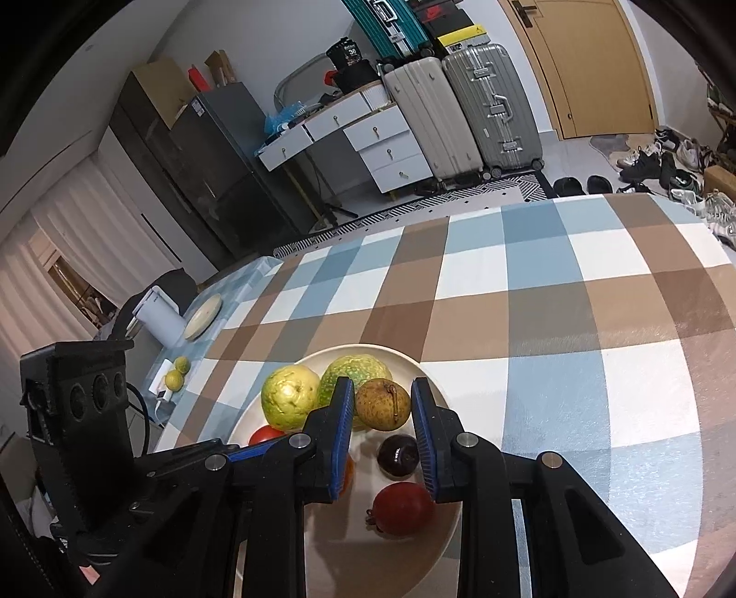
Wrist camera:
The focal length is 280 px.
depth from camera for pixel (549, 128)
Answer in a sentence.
The distance between the lens and pixel (549, 128) is 1.774 meters.

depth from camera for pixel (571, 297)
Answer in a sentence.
The distance between the lens and pixel (571, 297) is 0.202 meters.

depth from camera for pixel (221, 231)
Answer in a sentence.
The distance between the lens and pixel (221, 231) is 2.735 meters.

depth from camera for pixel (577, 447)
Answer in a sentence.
The distance between the lens and pixel (577, 447) is 0.130 meters.

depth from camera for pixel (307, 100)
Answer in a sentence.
The distance between the lens and pixel (307, 100) is 1.956 meters.

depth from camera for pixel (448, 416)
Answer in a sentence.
The distance between the lens and pixel (448, 416) is 0.096 meters.

